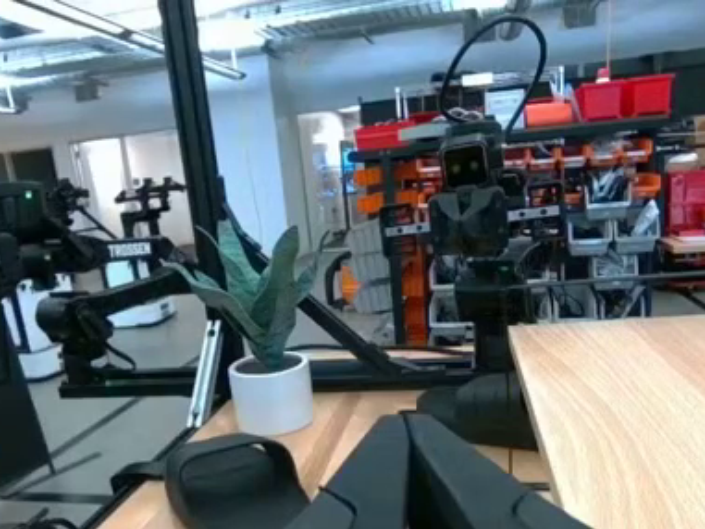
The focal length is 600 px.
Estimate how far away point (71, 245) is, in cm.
81.4
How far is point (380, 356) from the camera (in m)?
0.776
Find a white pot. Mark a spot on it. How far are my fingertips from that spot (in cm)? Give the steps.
Where the fingertips would meet: at (403, 436), depth ≈ 10.9 cm
White pot: at (271, 396), depth ≈ 66.9 cm
Forward = object depth - fingertip depth = 66.9 - 10.9 = 56.0 cm
Right of the fingertips ≈ -9.3 cm
Down from the fingertips ≈ 5.1 cm
Total distance = √(forward² + right² + down²) = √(56.0² + (-9.3)² + 5.1²) = 57.0 cm
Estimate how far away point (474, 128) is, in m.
0.603
